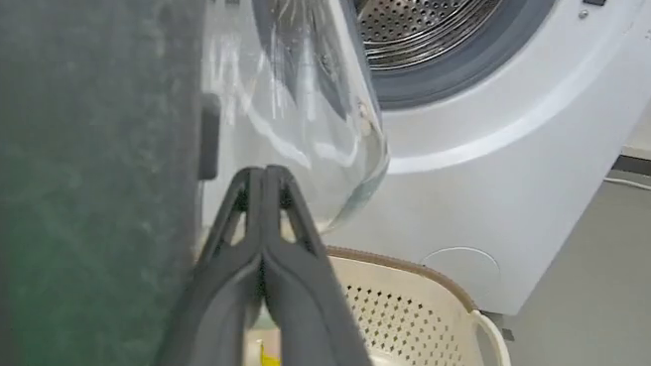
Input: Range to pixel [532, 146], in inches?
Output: 22.6 in
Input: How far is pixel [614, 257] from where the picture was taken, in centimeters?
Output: 96.3 cm
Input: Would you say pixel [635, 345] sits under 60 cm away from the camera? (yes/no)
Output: no
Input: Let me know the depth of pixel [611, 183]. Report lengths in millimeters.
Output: 1173 mm
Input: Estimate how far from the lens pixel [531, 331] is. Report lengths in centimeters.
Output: 77.4 cm
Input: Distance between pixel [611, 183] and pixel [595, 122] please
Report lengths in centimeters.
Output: 71.9 cm
